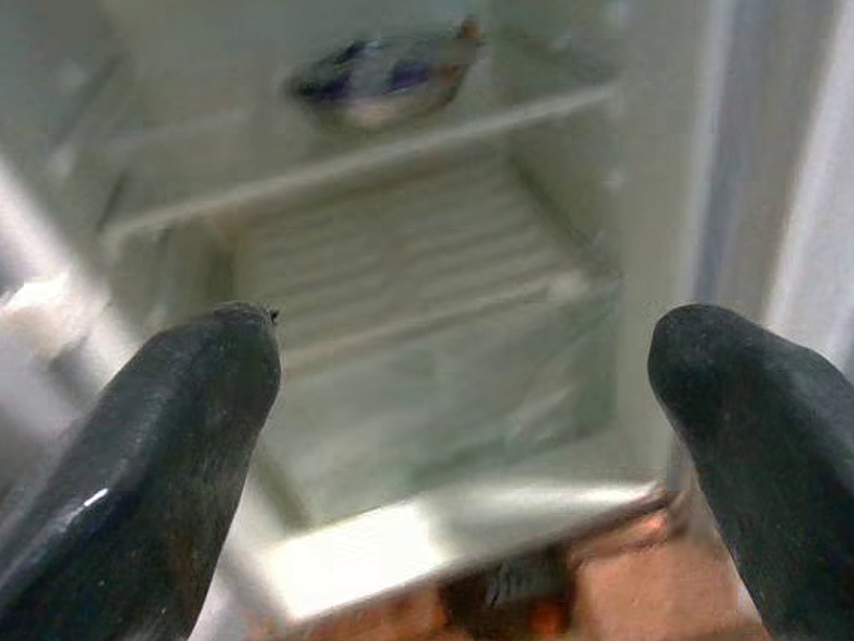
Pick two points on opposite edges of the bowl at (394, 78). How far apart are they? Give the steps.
True size ≈ 13.3 cm
Endpoints: (292, 98), (472, 64)
Size in the image = √((472 - 292)² + (98 - 64)²) = 183 px
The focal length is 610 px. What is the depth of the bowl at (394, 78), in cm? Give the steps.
Depth = focal length × true size / size in the image = 610 × 13.3 / 183 = 44.3 cm
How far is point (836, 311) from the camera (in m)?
0.299
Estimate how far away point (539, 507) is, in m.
0.628
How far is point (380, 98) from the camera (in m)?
0.426
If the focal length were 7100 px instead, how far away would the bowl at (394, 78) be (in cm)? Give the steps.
Depth = focal length × true size / size in the image = 7100 × 13.3 / 183 = 516.0 cm
